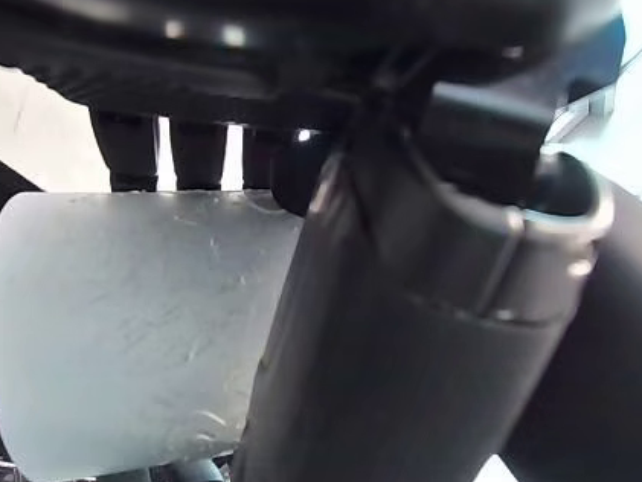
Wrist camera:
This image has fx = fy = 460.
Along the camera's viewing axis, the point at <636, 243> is 7 cm out.
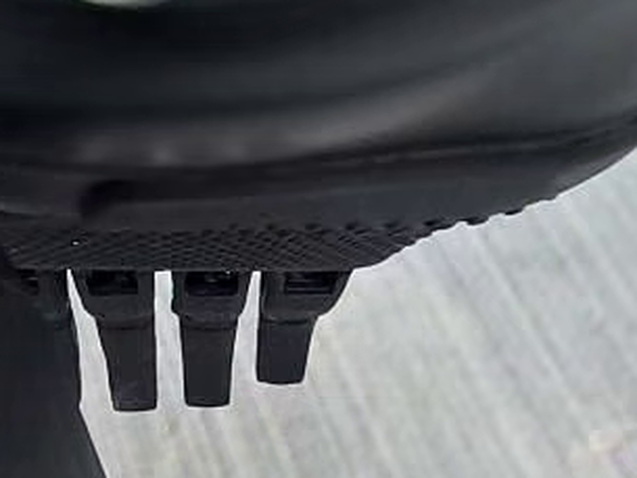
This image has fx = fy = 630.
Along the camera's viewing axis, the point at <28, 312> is 6 cm out.
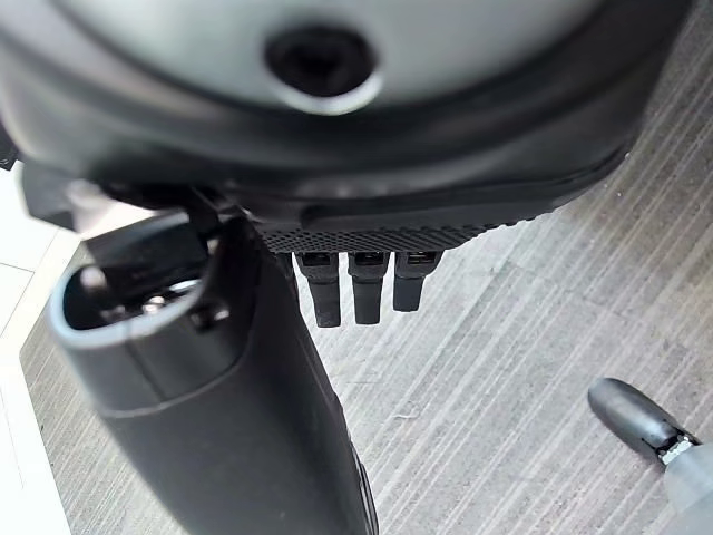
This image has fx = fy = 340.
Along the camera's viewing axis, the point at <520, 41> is 4 cm out.
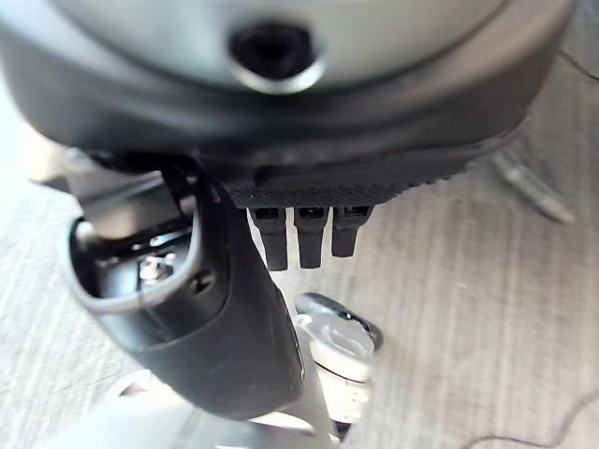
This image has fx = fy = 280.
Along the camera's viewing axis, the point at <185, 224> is 6 cm out.
